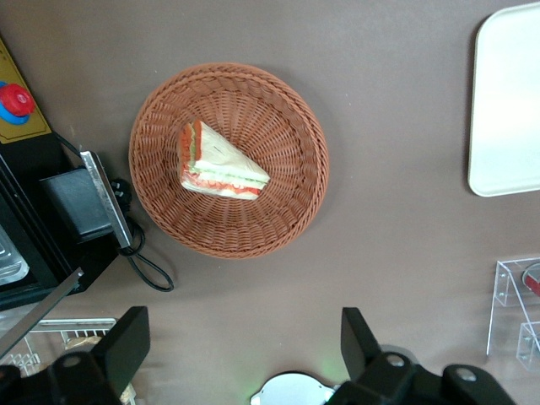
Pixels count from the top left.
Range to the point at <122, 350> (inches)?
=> 4.8
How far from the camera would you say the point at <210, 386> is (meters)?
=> 0.718
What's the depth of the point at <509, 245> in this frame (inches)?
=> 22.2
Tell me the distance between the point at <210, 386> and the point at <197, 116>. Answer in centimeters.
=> 57.9
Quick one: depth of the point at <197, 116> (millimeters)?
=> 491
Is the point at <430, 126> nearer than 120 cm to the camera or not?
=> yes
